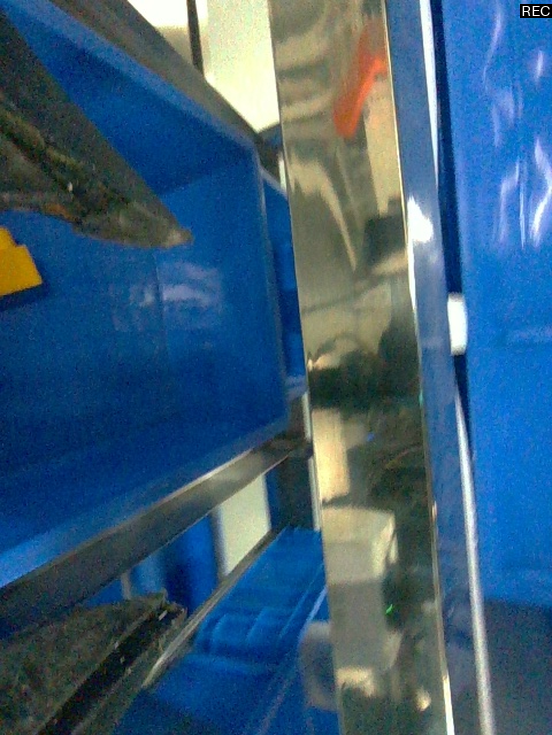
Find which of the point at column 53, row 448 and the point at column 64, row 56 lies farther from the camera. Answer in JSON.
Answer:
{"result": "point at column 53, row 448"}
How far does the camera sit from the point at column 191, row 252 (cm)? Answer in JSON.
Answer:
{"result_cm": 61.1}
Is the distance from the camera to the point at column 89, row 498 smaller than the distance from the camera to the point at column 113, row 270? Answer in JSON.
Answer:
{"result": true}
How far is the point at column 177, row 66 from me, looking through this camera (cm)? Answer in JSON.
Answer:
{"result_cm": 67.3}
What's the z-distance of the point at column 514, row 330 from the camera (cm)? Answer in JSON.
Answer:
{"result_cm": 16.9}
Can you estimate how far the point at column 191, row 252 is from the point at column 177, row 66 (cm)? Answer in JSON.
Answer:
{"result_cm": 29.7}
